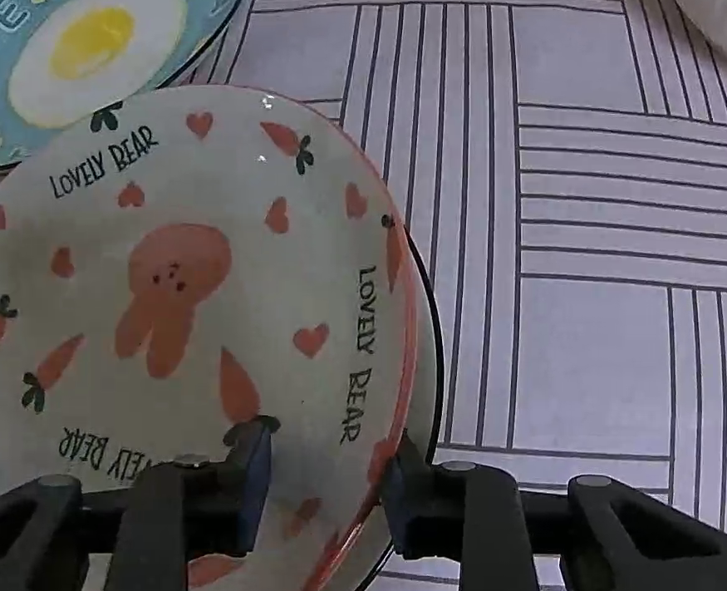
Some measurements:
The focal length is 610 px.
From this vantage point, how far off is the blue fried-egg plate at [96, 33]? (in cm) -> Approximately 29.0 centimeters
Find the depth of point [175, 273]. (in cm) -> Approximately 19.0 centimeters
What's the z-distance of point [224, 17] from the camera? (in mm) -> Approximately 239 millimeters
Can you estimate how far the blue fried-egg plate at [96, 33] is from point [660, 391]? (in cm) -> Approximately 31.1 centimeters
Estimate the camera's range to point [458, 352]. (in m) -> Approximately 0.201 meters
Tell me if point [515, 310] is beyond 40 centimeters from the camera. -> Nope
